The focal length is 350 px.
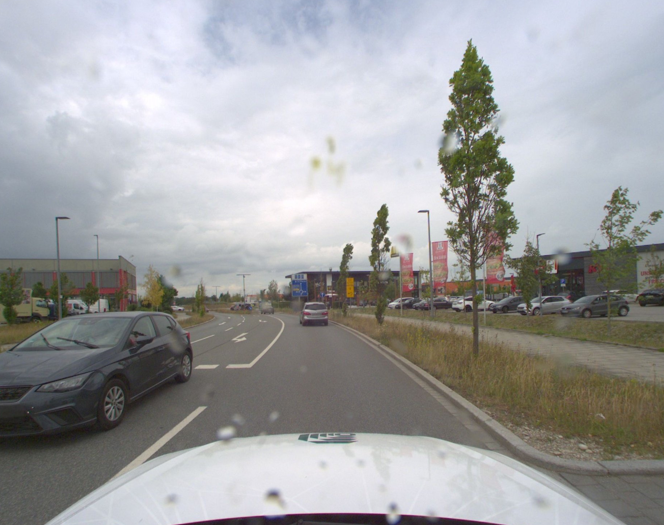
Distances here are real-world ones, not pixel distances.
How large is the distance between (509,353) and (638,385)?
10.5ft

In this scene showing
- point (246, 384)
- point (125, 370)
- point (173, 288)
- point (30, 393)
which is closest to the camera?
point (30, 393)

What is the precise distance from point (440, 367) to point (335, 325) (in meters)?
16.3

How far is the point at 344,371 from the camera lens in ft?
24.3

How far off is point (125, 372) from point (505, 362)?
6.38m

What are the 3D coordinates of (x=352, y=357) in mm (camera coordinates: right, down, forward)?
(559, 2569, 9420)

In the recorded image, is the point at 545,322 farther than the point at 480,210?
Yes

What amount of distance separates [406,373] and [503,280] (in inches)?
723

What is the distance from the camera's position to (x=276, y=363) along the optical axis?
8491mm

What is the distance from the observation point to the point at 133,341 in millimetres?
4614

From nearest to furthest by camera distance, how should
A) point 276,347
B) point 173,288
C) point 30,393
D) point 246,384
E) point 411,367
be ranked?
point 30,393, point 246,384, point 411,367, point 276,347, point 173,288

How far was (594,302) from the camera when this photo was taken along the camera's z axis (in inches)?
885

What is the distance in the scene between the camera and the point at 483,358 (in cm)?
729

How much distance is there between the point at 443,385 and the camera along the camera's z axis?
5.76 meters

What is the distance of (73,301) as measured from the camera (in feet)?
141

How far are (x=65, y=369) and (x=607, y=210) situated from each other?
18.3 m

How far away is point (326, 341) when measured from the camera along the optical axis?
1326 centimetres

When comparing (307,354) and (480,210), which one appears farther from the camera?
(307,354)

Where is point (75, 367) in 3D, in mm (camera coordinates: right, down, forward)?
(-2979, 1199, 3875)

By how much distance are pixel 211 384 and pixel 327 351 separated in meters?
4.90

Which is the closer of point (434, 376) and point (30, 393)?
point (30, 393)

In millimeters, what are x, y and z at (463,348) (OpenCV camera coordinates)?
(3197, 2076, 8485)

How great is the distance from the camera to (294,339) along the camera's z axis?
14.3 meters
